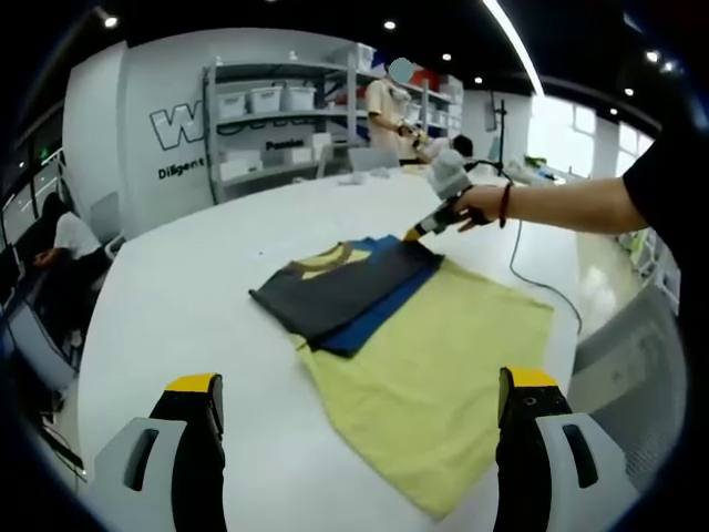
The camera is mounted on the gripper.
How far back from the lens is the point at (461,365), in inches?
9.6 inches.
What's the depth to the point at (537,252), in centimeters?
48.8 centimeters.
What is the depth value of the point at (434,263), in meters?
0.428 meters.
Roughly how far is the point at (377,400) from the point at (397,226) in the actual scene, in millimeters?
463 millimeters.
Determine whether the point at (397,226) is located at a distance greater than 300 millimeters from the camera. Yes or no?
Yes.
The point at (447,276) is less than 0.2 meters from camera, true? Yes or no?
No.
